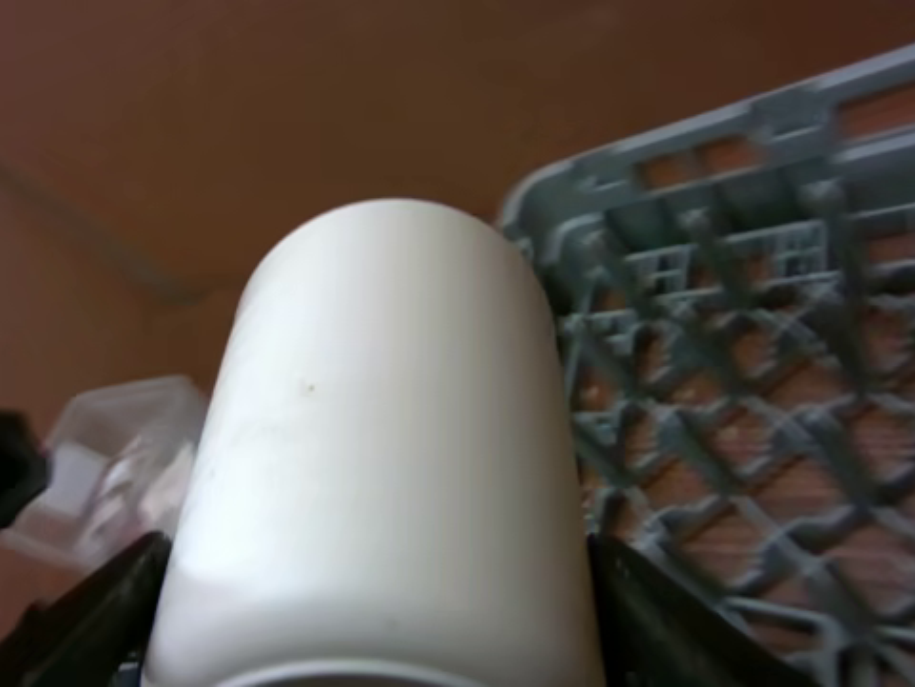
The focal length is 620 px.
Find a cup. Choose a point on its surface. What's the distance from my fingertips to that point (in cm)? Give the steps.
Where the fingertips would meet: pixel (374, 568), depth ≈ 9.5 cm
Cup: pixel (382, 458), depth ≈ 7.7 cm
Ahead = object depth - fingertip depth = 7.7 - 9.5 = -1.8 cm
Right of the fingertips ≈ 0.1 cm
Down from the fingertips ≈ -2.0 cm
Straight-line distance = √(ahead² + right² + down²) = √((-1.8)² + 0.1² + (-2.0)²) = 2.7 cm
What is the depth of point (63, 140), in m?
0.727
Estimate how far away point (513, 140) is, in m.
0.472
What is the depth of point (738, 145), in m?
0.311
